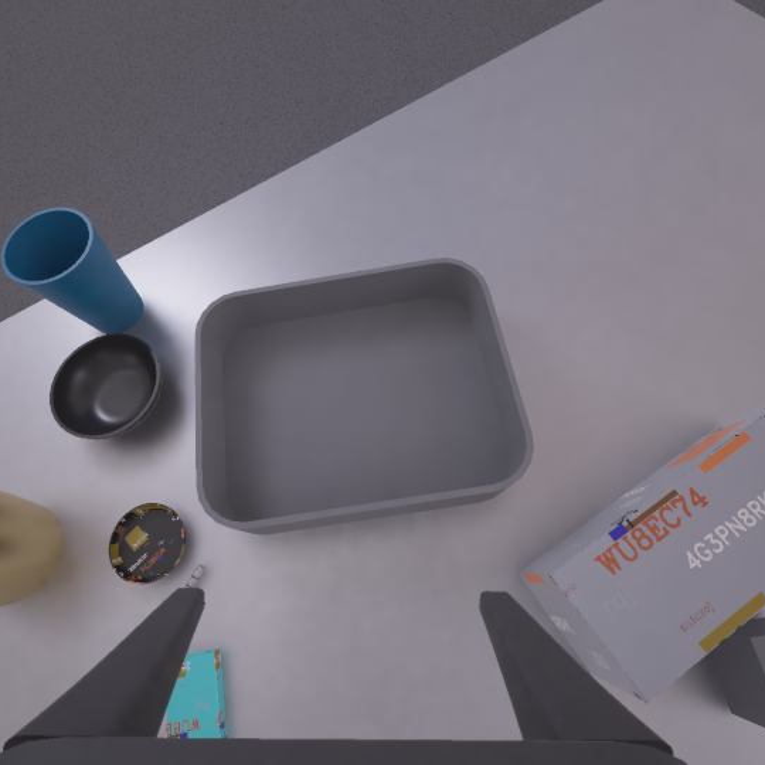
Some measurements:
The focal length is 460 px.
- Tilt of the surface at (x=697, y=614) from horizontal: 0°
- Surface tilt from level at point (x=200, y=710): 0°
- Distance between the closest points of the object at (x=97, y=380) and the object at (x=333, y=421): 42 mm
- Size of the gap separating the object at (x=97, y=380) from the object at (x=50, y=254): 16 mm
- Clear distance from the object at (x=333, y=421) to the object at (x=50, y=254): 90 mm
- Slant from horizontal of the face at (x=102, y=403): 1°
